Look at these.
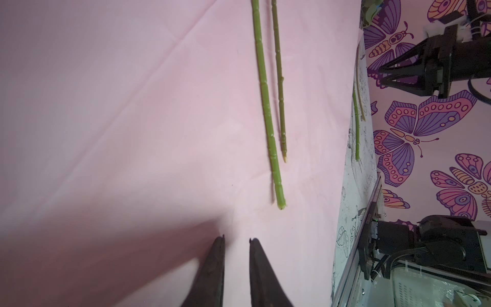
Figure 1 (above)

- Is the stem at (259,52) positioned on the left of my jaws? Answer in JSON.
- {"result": false}
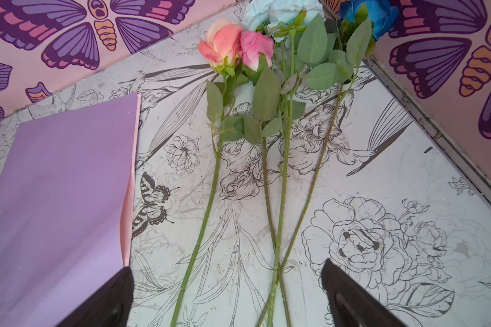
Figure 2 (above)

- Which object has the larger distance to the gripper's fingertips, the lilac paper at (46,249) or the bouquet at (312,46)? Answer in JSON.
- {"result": "lilac paper"}
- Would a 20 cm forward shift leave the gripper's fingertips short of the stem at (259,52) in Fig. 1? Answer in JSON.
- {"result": false}
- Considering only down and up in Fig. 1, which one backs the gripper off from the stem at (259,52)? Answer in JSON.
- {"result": "down"}
